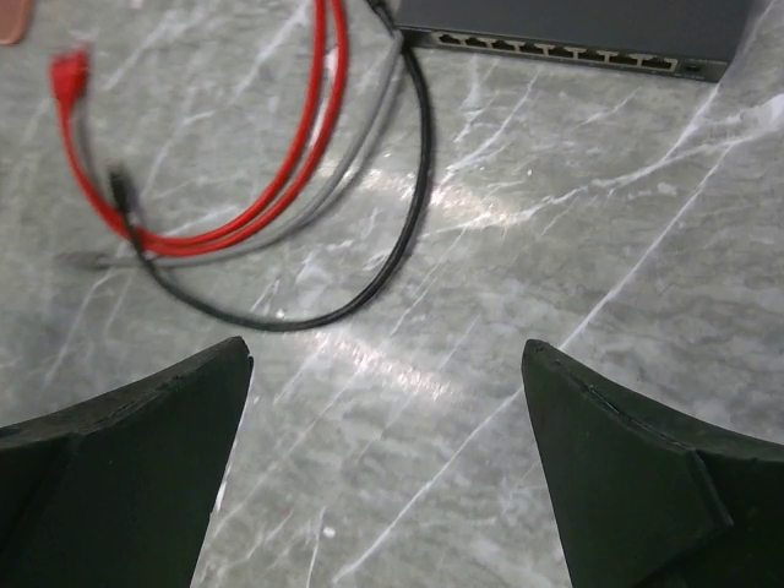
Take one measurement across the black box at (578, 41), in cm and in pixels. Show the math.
Actual span ≈ 15.6 cm
Edges: (409, 41), (740, 41)
Apparent span = 740 - 409 = 331 px
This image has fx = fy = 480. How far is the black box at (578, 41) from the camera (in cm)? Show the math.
Distance = focal length * actual span / apparent span = 480 * 15.6 / 331 = 22.6 cm
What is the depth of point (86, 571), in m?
0.077
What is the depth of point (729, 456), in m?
0.062
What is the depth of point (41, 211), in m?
0.397
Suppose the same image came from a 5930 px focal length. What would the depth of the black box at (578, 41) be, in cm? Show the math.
Distance = focal length * actual span / apparent span = 5930 * 15.6 / 331 = 279.5 cm
